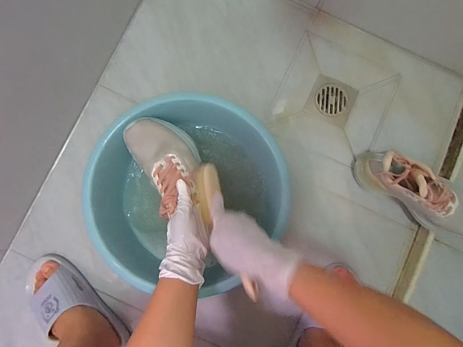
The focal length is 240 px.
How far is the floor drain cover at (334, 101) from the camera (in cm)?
55.6
